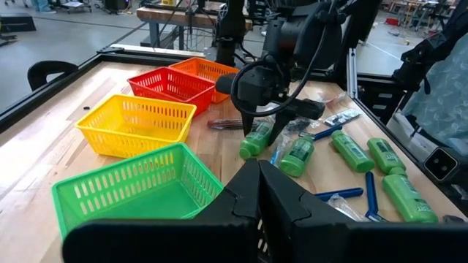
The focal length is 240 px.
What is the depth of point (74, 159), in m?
0.363
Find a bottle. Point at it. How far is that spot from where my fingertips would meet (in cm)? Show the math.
Where the fingertips would meet: at (257, 175), depth: about 11.0 cm
Bottle: at (360, 161), depth: about 39.9 cm
Ahead = object depth - fingertip depth = 39.9 - 11.0 = 28.9 cm
Right of the fingertips: about 20.1 cm
Down from the fingertips: about 2.8 cm
Straight-line distance = sqrt(ahead^2 + right^2 + down^2) = sqrt(28.9^2 + 20.1^2 + 2.8^2) = 35.3 cm
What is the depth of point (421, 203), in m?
0.326
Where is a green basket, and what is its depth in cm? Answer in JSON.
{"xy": [159, 185], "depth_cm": 32.6}
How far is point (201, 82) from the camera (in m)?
0.531
